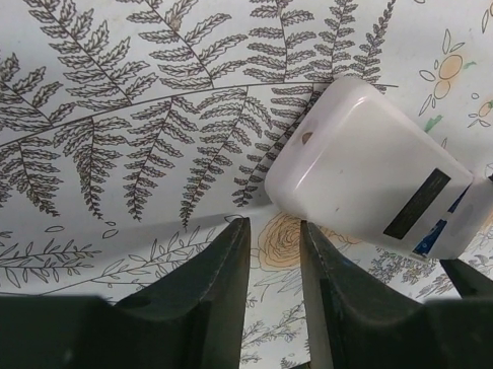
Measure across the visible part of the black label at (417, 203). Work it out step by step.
Actual span ≈ 3.6 cm
Endpoints: (391, 237), (443, 173)
Apparent span = √((443 − 391)² + (237 − 173)²) = 82 px
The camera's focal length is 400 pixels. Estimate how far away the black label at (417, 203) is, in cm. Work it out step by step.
Distance from the camera = focal length × actual span / apparent span = 400 × 3.6 / 82 = 17.6 cm
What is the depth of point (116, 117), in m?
0.113
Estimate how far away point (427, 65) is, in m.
0.160
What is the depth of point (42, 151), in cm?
10.9
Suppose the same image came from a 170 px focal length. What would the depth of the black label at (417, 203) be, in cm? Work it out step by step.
Distance from the camera = focal length × actual span / apparent span = 170 × 3.6 / 82 = 7.5 cm
